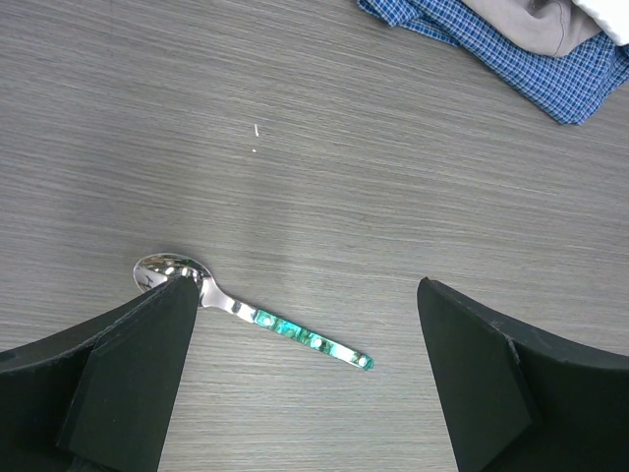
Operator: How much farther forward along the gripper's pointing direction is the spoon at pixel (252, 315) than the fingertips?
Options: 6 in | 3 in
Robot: 3 in
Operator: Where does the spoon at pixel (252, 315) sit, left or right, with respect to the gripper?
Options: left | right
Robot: left
